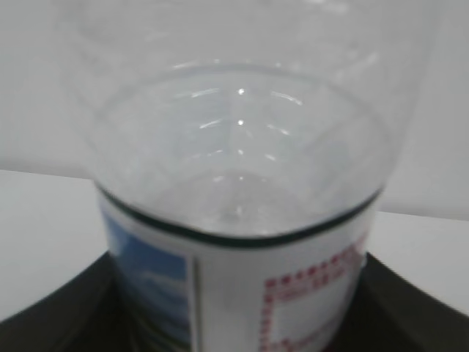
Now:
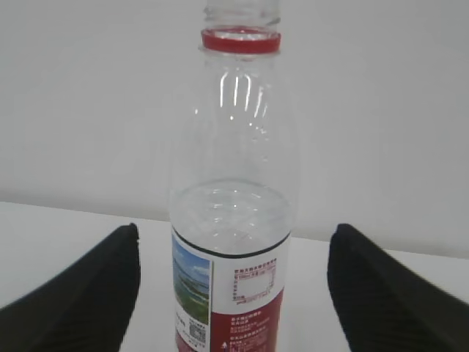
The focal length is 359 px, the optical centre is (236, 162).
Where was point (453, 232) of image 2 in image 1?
[430, 197]
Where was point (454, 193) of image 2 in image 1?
[431, 162]
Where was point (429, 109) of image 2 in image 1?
[409, 84]
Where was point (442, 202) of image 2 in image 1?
[419, 170]
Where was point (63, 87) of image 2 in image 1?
[65, 65]
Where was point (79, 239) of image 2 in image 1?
[88, 207]
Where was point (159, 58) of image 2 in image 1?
[155, 37]
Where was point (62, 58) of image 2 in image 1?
[63, 37]
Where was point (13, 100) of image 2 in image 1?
[18, 78]
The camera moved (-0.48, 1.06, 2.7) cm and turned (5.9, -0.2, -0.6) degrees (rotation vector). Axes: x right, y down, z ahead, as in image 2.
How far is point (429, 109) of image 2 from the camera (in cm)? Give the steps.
In image 1: (409, 84)
Lens distortion: small
Corrected for the turn = (409, 84) rotated by (-5.9, 0.2, 0.6) degrees = (408, 124)
Disparity in x = 408 - 429 = -21 px
Pixels from centre = 408 - 236 = 172 px
Depth = (focal length * move right - pixels from centre * move ahead) / disparity = (359 * (-0.48) - 172 * 2.7) / (-21) = (-172.32 - 464.4) / (-21) = -636.72 / (-21) = 30.3 cm
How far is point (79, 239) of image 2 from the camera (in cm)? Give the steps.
In image 1: (88, 207)
Lens distortion: small
Corrected for the turn = (88, 207) rotated by (-5.9, 0.2, 0.6) degrees = (86, 243)
Disparity in x = 86 - 79 = 7 px, too small to triangulate
Estimated depth ~ 35.2 cm
